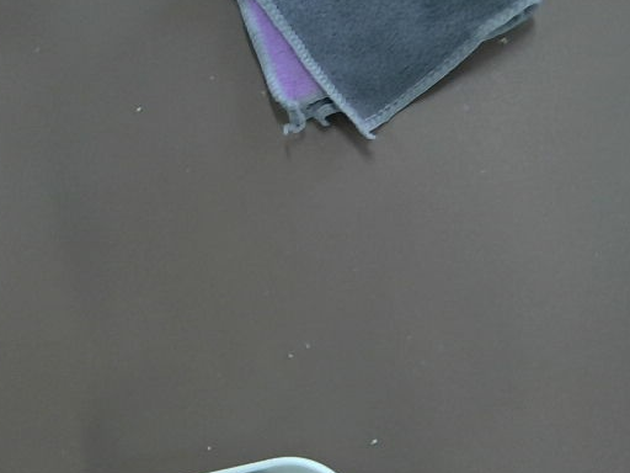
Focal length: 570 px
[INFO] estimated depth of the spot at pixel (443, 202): 0.265 m
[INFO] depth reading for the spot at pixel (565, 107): 0.260 m
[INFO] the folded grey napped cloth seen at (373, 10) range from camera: 0.276 m
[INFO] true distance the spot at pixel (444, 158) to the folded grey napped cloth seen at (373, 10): 0.081 m
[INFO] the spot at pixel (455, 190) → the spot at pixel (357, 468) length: 0.134 m
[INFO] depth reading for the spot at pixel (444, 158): 0.268 m
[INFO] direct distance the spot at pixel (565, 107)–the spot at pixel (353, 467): 0.191 m
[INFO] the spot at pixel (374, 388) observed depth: 0.258 m
